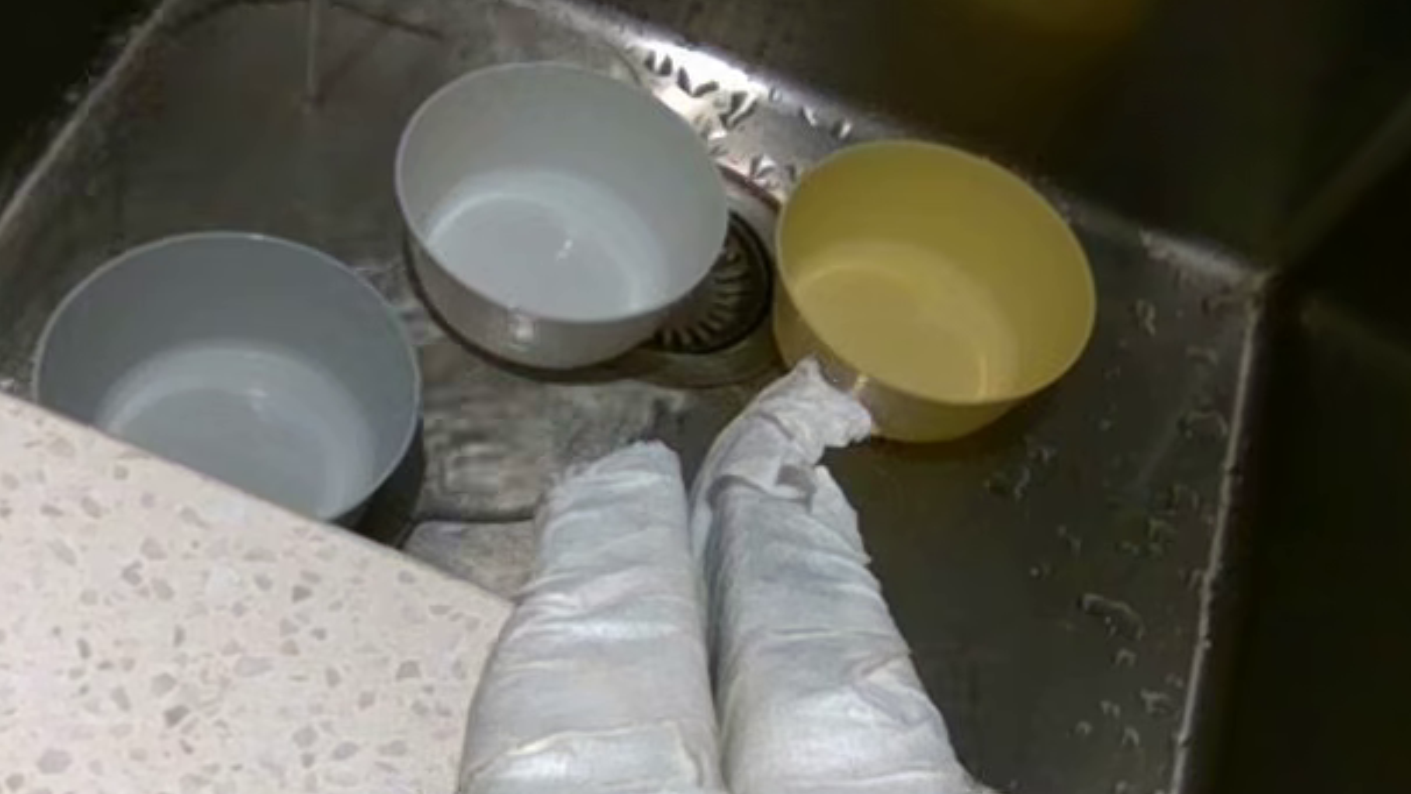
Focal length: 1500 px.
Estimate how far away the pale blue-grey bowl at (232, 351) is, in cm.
49.5
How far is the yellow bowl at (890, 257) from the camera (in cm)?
55.0
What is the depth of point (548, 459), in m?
0.54
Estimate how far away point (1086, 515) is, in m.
0.55
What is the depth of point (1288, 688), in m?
0.48
